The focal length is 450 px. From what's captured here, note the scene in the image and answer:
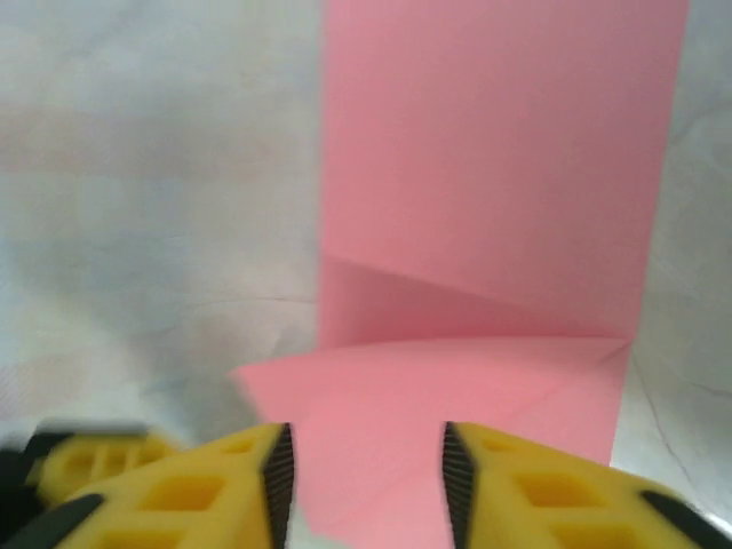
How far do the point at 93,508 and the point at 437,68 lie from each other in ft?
0.402

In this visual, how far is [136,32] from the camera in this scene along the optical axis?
0.690ft

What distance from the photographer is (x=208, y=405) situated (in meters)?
0.212

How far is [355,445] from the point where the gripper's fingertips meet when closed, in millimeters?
71

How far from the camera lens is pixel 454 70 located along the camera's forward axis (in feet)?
0.393

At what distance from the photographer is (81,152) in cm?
26.0

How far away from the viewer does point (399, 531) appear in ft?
0.498

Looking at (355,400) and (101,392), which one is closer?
(355,400)

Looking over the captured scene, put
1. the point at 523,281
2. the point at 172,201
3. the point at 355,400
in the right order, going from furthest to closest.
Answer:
the point at 172,201, the point at 355,400, the point at 523,281

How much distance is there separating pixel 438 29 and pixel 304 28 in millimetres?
51

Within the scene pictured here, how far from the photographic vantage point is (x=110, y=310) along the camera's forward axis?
0.263 meters

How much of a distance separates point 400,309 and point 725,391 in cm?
8.0

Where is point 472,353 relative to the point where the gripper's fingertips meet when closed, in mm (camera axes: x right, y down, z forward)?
(30, -13, 34)

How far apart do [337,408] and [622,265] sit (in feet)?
0.339

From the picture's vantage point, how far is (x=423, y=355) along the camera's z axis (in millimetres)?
137

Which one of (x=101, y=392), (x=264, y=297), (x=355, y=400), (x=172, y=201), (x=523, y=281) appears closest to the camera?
(x=523, y=281)

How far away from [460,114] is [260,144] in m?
0.081

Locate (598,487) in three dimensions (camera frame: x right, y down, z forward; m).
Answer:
(0.034, 0.030, 0.063)

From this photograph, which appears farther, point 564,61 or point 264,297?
point 264,297

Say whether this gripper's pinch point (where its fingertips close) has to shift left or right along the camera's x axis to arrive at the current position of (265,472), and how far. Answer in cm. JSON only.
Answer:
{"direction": "left", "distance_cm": 1.7}

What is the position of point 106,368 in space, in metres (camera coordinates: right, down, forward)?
(-0.157, 0.058, 0.277)

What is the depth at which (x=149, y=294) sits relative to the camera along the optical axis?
23.3 centimetres

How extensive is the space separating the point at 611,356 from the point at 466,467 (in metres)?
0.054

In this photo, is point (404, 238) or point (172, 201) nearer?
point (404, 238)

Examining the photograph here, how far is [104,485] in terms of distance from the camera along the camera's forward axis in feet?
0.215

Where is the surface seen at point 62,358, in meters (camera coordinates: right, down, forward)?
(-0.215, 0.059, 0.321)

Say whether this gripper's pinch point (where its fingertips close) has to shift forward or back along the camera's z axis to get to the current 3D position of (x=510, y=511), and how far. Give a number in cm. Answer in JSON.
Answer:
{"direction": "back", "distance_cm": 3.5}
